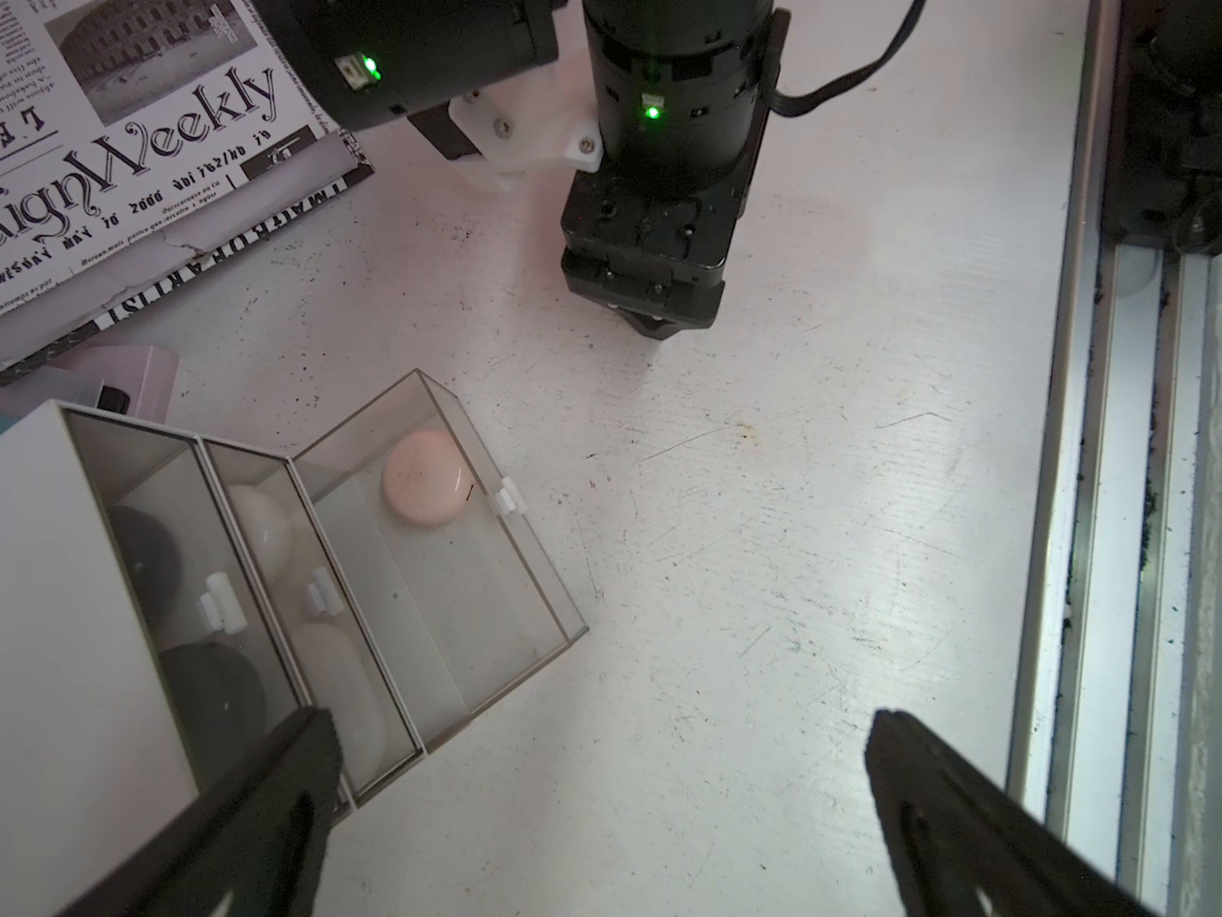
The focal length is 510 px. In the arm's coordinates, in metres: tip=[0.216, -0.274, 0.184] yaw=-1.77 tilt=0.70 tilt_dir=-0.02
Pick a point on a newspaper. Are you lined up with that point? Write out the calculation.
Newspaper: pixel (81, 119)
Going straight down, the gripper lands at: (673, 631)
Gap right in the picture ≈ -0.320 m
Gap up in the picture ≈ 0.260 m
Picture right, in the arm's axes = (cos(yaw), sin(yaw)) = (cos(-1.77), sin(-1.77)) = (-0.198, -0.980)
Picture up, in the arm's axes = (-sin(yaw), cos(yaw)) = (0.980, -0.198)
Move = gap right × picture right + gap up × picture up = -0.320 × (-0.198, -0.980) + 0.260 × (0.980, -0.198) = (0.318, 0.262) m
New position = tip + move = (0.216, -0.274) + (0.318, 0.262) = (0.534, -0.012) m
Distance to move = √(0.318² + 0.262²) = 0.412 m
Lined up (within 0.02 m)? 0.412 ≥ 0.02, so no
